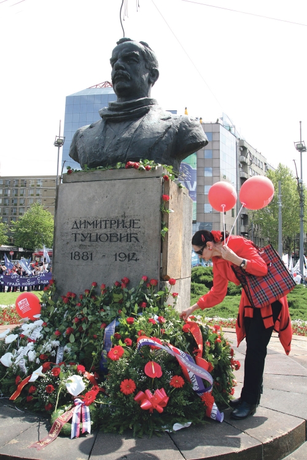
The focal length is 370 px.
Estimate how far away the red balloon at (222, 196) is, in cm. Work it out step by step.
Endpoints: (221, 181), (221, 212)
Real size: about 29.6 cm
Size in pixels = 212 - 181 = 31 px
Distance from the camera = focal length * real size / size in pixels = 370 * 29.6 / 31 = 353.3 cm
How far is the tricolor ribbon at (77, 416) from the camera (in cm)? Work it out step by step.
Endpoints: (79, 398), (77, 437)
Real size: about 28.0 cm
Size in pixels = sqrt((79 - 77)^2 + (437 - 398)^2) = 39 px
Distance from the camera = focal length * real size / size in pixels = 370 * 28.0 / 39 = 265.6 cm
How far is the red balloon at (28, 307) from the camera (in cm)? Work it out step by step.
Endpoints: (29, 292), (29, 318)
Real size: about 29.0 cm
Size in pixels = 318 - 292 = 26 px
Distance from the camera = focal length * real size / size in pixels = 370 * 29.0 / 26 = 412.7 cm
